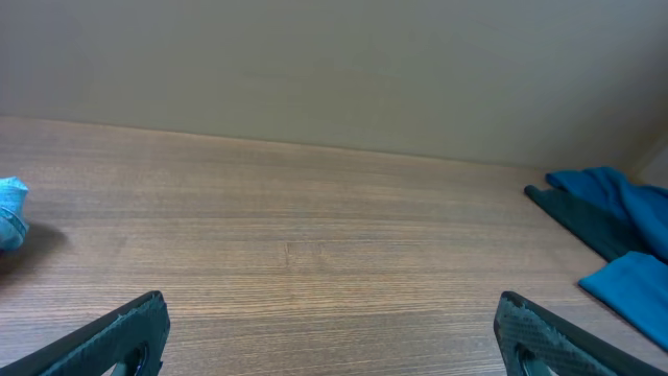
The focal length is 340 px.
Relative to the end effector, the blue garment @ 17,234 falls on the left.
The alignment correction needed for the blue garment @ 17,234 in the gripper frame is 26.6 centimeters left and 8.6 centimeters down.
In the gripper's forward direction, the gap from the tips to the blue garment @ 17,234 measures 16.5 centimeters.
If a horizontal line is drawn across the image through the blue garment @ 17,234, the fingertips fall below it.
